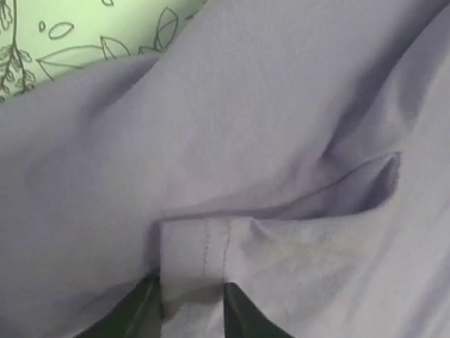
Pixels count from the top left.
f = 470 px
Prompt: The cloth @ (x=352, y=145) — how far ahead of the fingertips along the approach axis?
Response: Approximately 49 millimeters.

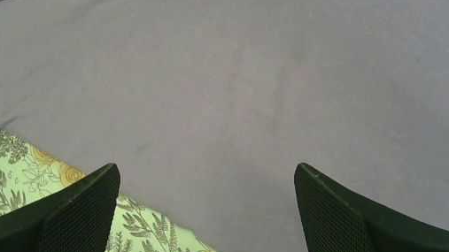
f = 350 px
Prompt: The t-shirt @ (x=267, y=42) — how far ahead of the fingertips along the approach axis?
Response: Approximately 150 millimeters.

